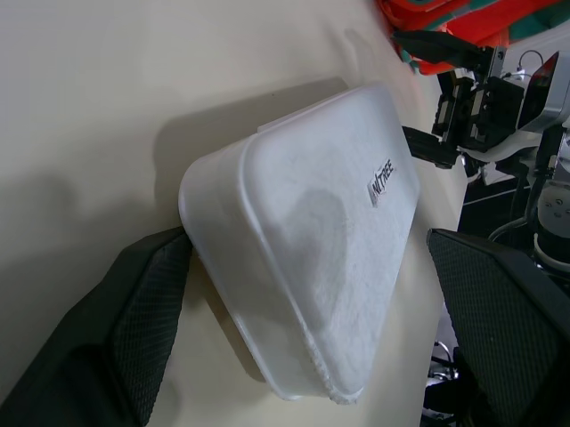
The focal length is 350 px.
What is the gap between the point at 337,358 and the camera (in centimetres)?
8.9

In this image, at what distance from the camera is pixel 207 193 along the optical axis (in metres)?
0.083

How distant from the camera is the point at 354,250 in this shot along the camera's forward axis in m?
0.113

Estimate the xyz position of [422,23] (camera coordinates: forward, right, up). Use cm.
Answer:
(36.0, 14.3, 19.9)

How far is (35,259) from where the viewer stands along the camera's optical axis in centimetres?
7.2

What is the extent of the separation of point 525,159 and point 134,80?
273 millimetres

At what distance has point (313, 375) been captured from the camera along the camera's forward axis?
0.294ft

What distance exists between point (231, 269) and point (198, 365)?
0.094 ft

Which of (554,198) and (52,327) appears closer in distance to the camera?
(52,327)

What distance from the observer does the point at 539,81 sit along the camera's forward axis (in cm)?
20.7

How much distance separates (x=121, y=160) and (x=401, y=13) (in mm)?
373

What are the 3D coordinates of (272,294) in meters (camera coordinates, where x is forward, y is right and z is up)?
(0.084, -0.003, -0.019)

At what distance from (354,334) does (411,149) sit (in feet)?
0.614

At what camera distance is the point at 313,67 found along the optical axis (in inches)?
7.85

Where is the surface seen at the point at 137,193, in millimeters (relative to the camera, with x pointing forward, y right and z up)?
(92, -39, 6)

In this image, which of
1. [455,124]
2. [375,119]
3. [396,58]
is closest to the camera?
[375,119]

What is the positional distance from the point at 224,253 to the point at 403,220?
11.1cm

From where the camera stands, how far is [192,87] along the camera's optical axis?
114 mm

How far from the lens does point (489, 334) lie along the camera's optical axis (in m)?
0.073

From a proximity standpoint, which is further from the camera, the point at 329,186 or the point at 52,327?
the point at 329,186

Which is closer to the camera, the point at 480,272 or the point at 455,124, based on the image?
the point at 480,272

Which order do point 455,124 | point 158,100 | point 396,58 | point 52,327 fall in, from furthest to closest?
point 396,58 > point 455,124 > point 158,100 > point 52,327
